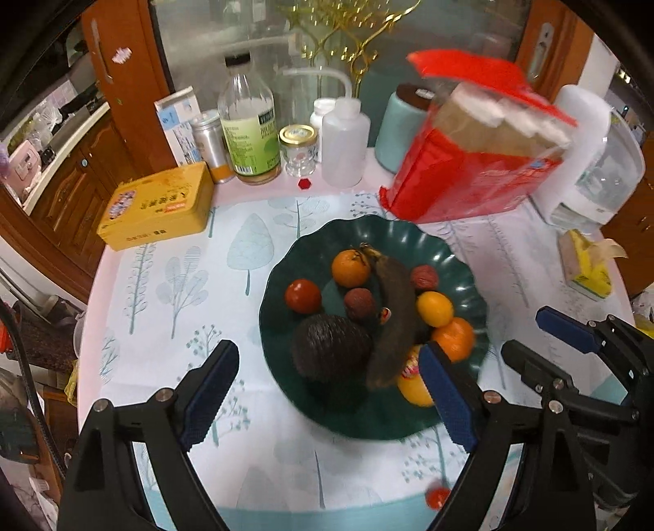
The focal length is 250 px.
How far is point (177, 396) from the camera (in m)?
0.069
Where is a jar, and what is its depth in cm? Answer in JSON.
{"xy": [299, 149], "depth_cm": 31.0}
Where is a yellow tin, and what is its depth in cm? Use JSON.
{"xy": [159, 204], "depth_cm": 26.7}
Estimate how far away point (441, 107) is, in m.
0.170
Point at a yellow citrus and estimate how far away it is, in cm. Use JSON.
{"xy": [434, 309], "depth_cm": 21.2}
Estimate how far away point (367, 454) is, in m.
0.192
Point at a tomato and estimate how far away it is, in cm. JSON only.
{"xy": [303, 295], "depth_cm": 23.1}
